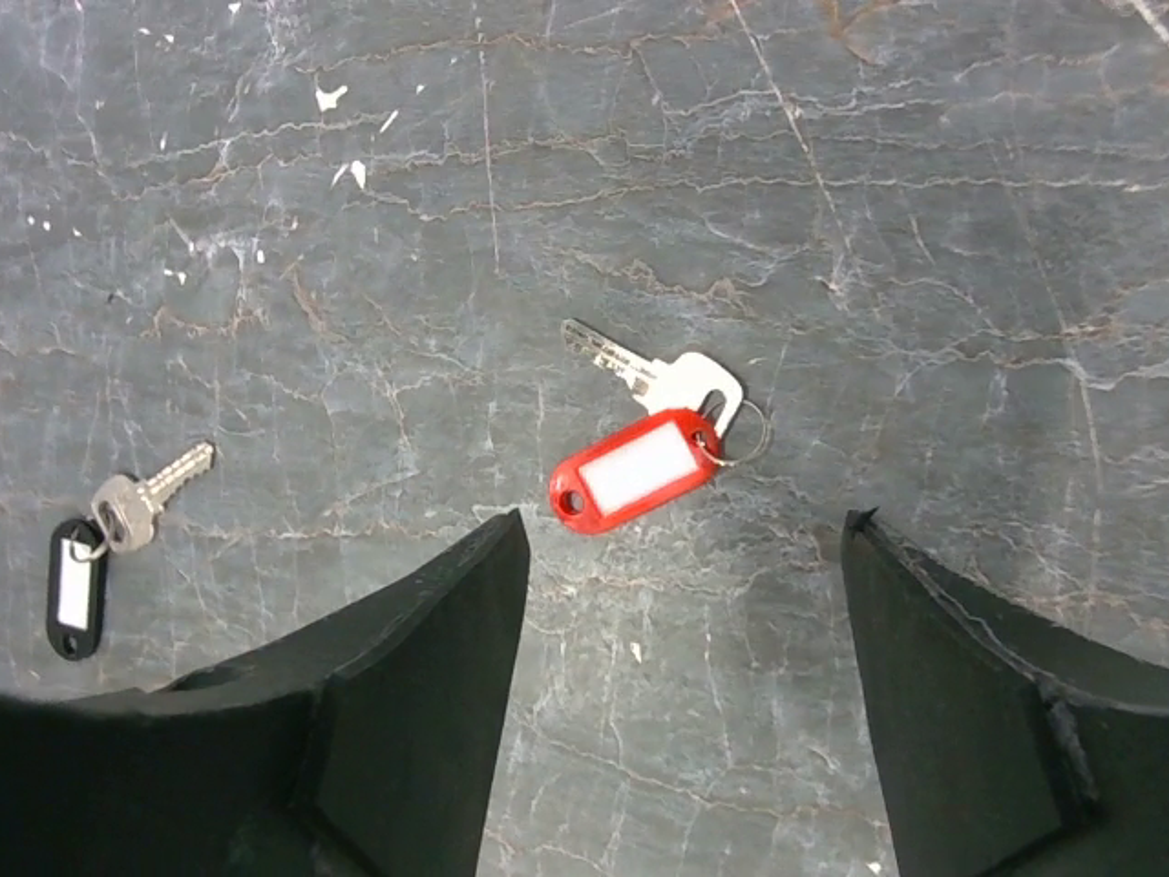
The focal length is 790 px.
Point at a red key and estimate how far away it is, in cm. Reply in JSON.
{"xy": [645, 466], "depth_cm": 20.1}
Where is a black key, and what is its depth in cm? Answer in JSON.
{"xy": [73, 583], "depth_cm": 26.0}
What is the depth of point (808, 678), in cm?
19.8
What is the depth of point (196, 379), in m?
0.25
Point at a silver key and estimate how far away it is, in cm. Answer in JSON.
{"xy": [671, 384], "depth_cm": 20.4}
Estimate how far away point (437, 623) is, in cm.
9.6
